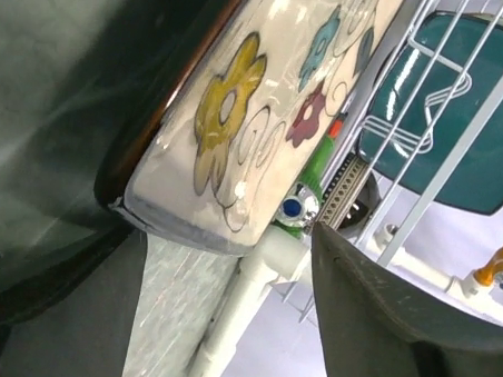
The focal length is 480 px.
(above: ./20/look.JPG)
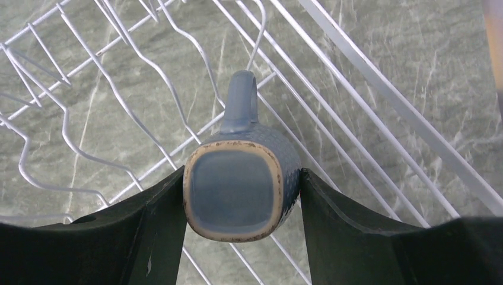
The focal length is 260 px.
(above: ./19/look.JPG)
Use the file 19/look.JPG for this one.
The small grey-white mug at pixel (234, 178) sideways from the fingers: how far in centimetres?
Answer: 0.3 to the left
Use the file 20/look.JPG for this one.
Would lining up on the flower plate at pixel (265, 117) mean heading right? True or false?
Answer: True.
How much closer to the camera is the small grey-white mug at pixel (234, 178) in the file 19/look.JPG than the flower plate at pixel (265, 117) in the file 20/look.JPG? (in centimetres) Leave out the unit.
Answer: 5.2
